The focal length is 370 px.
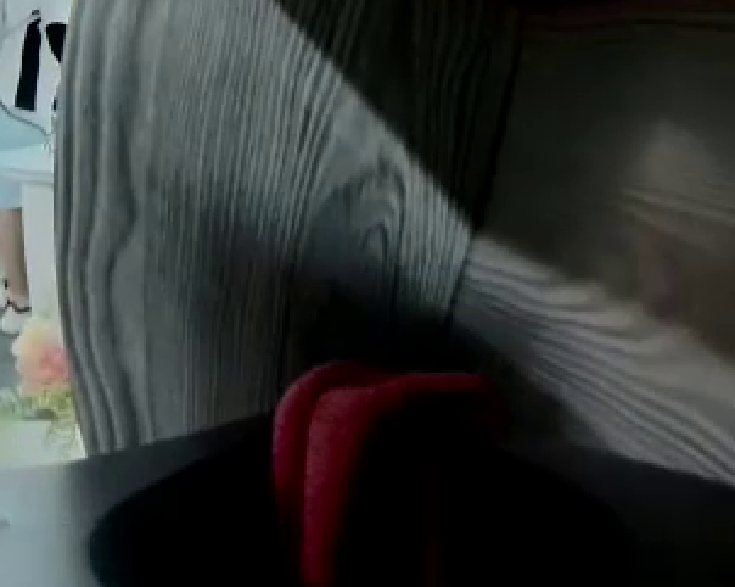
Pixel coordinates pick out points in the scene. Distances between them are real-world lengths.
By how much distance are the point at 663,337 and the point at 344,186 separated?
96 millimetres

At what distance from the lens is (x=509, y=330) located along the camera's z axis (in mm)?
125

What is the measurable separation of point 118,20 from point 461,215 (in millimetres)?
119

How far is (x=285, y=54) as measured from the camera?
0.256 ft

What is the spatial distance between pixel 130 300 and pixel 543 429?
0.426ft

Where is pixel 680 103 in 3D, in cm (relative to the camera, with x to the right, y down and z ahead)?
(8.1, -4.5, 6.9)

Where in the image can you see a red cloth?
[368, 461]

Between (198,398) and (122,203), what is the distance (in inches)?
2.56

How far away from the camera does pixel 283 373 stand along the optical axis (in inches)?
4.85

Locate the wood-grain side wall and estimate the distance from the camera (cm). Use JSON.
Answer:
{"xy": [244, 166], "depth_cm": 8.7}

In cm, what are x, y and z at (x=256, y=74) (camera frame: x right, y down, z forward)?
(-2.7, -5.3, 7.7)

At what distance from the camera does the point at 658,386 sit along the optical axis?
0.082 metres

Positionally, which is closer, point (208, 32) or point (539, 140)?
point (208, 32)

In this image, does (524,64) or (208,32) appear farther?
(524,64)

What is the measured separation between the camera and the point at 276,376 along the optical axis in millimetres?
122

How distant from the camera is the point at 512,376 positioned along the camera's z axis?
125mm

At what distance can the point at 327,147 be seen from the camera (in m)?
0.095

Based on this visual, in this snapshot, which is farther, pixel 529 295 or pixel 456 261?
pixel 456 261

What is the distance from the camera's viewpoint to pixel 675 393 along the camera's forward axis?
0.078 meters
